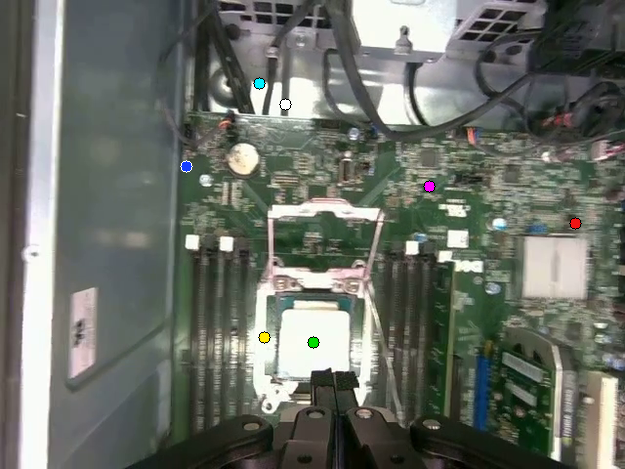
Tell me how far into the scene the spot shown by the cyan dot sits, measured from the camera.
26.9cm
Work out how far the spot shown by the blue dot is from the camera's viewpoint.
25.1cm
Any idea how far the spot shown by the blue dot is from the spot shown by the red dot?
26.9cm
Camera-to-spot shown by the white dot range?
26.9cm
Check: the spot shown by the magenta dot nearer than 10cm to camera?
no
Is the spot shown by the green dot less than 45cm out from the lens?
yes
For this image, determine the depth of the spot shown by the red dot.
26.9cm
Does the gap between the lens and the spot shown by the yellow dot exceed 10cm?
yes
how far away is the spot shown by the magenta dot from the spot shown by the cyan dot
13.9cm
